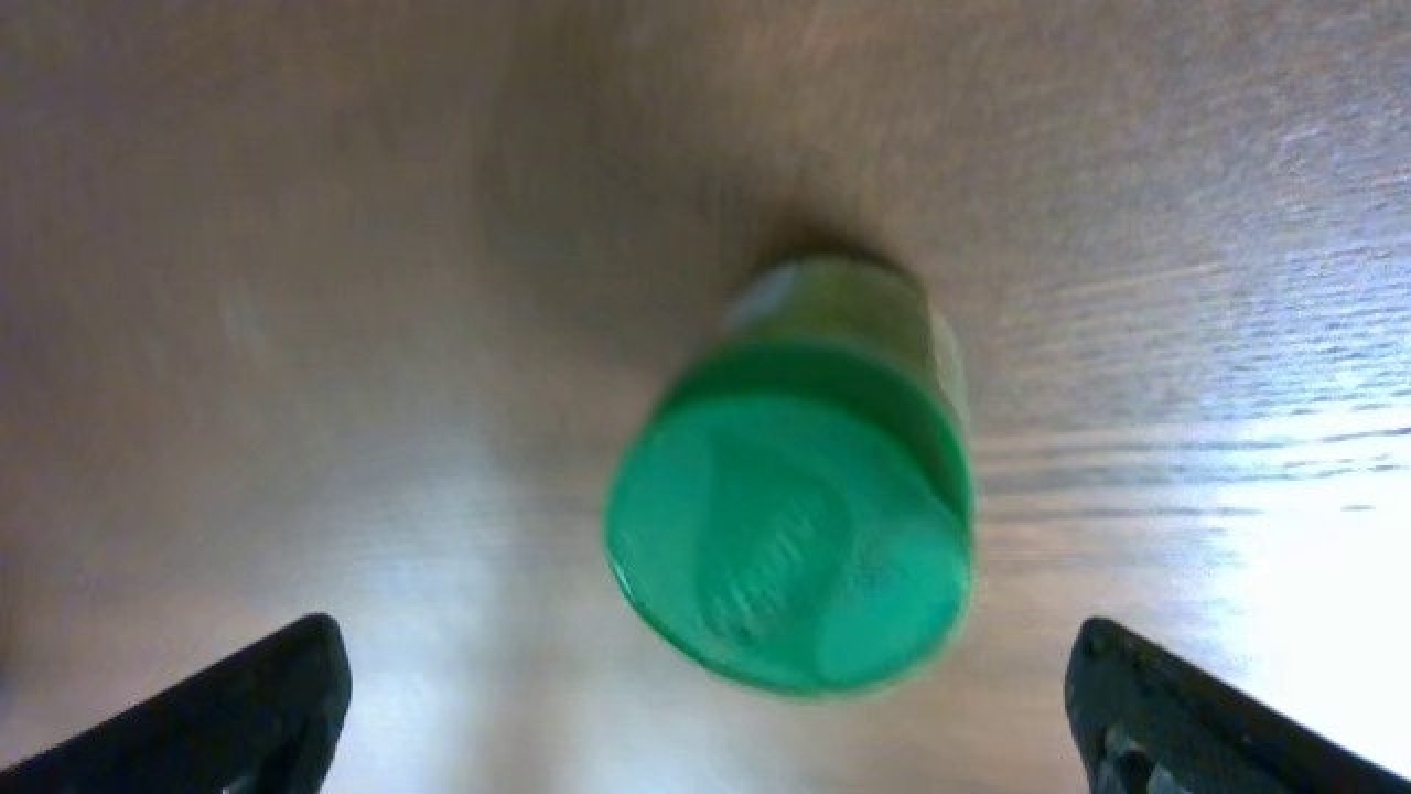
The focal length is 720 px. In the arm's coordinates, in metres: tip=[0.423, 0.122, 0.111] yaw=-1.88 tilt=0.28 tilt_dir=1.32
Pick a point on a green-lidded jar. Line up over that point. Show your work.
Green-lidded jar: at (790, 503)
Where the gripper would land: (750, 523)
Offset right in the picture ~ 0.006 m
Offset up in the picture ~ 0.004 m
Picture right, in the arm's axes = (cos(yaw), sin(yaw)) = (cos(-1.88), sin(-1.88)) = (-0.304, -0.953)
Picture up, in the arm's axes = (-sin(yaw), cos(yaw)) = (0.953, -0.304)
Move = offset right * picture right + offset up * picture up = 0.006 * (-0.304, -0.953) + 0.004 * (0.953, -0.304) = (0.002, -0.007) m
New position = tip + move = (0.423, 0.122) + (0.002, -0.007) = (0.425, 0.115) m
Distance to move = sqrt(0.002**2 + (-0.007)**2) = 0.007 m
Lined up before the move (within 0.02 m)? 0.007 < 0.02, so yes
